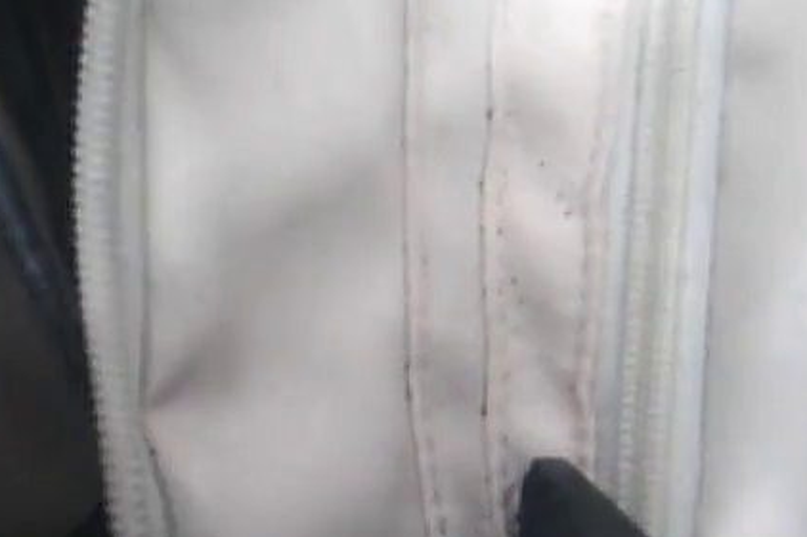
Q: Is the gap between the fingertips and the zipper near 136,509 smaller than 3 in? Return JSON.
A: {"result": true}
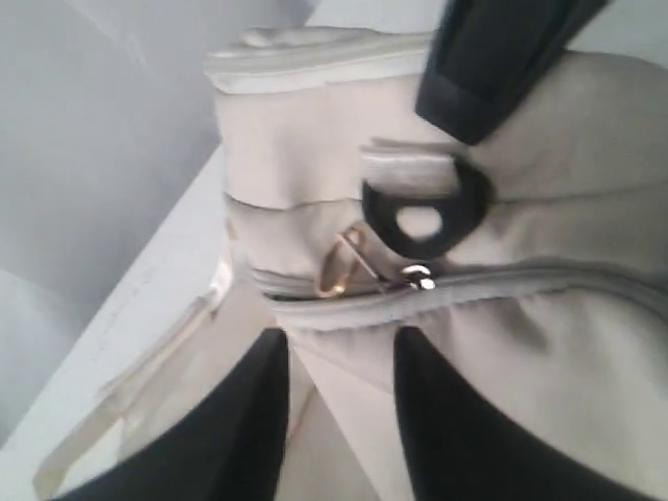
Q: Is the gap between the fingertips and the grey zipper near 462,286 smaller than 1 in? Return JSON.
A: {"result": false}
